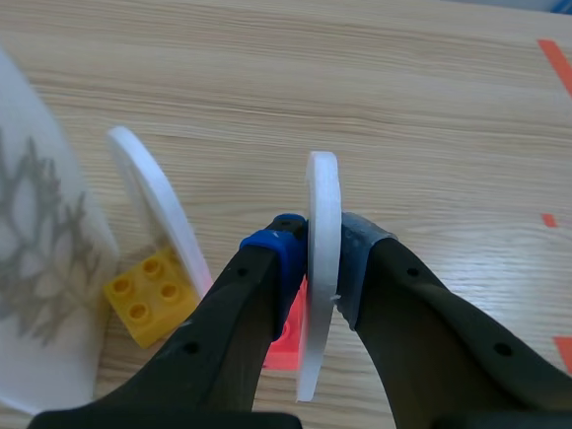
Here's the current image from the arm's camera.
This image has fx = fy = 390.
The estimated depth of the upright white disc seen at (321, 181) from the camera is 13.4 cm.
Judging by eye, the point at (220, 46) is 32.4 cm from the camera.
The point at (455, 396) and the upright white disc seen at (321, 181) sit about 7.5 cm from each other.
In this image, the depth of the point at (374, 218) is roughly 24.1 cm.
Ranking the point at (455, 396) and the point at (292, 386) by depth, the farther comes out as the point at (292, 386).
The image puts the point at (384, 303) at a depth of 12.0 cm.
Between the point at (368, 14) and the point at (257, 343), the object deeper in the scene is the point at (368, 14).
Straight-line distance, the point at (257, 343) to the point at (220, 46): 28.1 cm.
